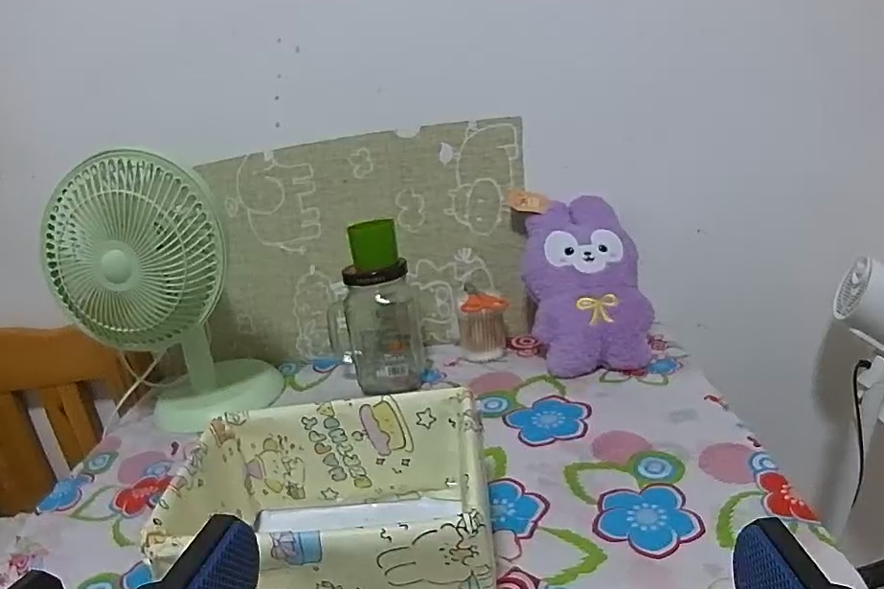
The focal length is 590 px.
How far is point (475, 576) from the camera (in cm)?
29.2
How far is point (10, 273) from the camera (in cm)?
68.2
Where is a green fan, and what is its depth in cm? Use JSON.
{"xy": [134, 250], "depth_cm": 48.0}
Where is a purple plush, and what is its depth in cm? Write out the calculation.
Location: (581, 259)
Endpoints: (533, 298), (637, 277)
Size in pixels = sqrt((637 - 533)**2 + (298 - 277)**2) = 106 px
Real size ~ 11.9 cm
Distance = focal length * real size / size in pixels = 590 * 11.9 / 106 = 66.2 cm
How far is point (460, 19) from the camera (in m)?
0.625
